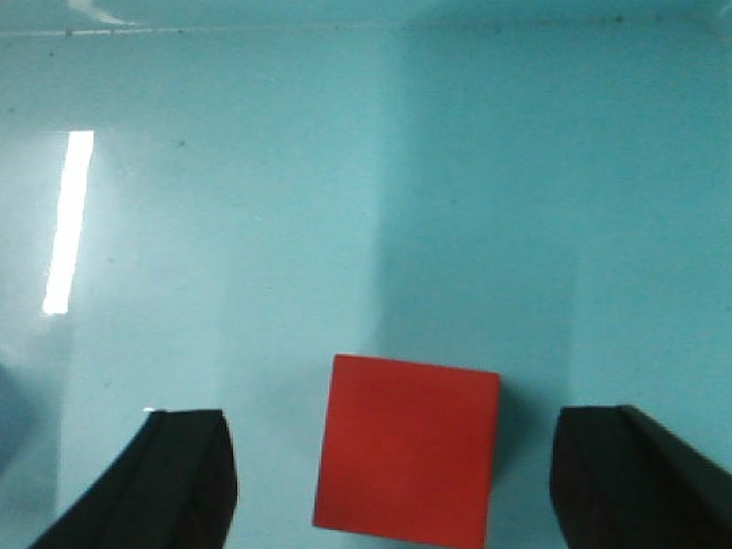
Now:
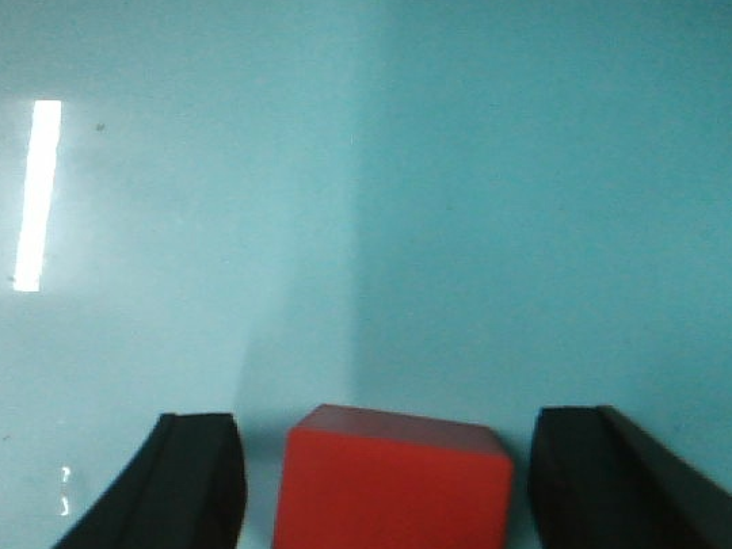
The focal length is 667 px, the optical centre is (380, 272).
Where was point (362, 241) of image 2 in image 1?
[387, 230]
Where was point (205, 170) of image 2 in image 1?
[262, 177]
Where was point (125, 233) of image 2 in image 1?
[200, 228]
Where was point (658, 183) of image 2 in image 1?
[618, 180]
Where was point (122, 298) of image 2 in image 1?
[199, 278]
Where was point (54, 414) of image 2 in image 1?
[147, 369]
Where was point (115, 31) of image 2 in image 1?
[192, 72]
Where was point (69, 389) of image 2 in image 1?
[158, 350]
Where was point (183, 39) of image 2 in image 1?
[244, 77]
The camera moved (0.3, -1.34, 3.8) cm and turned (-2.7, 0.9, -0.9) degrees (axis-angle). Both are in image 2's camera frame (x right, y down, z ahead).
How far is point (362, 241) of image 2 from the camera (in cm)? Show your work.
Same point in image 1: (387, 230)
Lens distortion: small
With the camera's turn undone = (387, 230) rotated by (2.7, -0.9, 0.9) degrees = (377, 198)
Parallax in y = 198 − 241 = -43 px
Pixels from centre = 198 − 272 = -74 px
Depth = (focal length × move down − pixels from centre × move ahead) / parallax = (667 × (-1.34) − (-74) × 3.8) / (-43) = (-893.78 − (-281.2)) / (-43) = -612.58 / (-43) = 14.2 cm
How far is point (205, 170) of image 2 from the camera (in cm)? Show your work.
Same point in image 1: (262, 177)
Lens distortion: small
With the camera's turn undone = (262, 177) rotated by (2.7, -0.9, 0.9) degrees = (252, 142)
Parallax in x = 252 − 205 = 47 px
Pixels from centre = 252 − 380 = -128 px
Depth = (focal length × move right − pixels from centre × move ahead) / parallax = (667 × 0.3 − (-128) × 3.8) / 47 = (200.1 − (-486.4)) / 47 = 686.5 / 47 = 14.6 cm
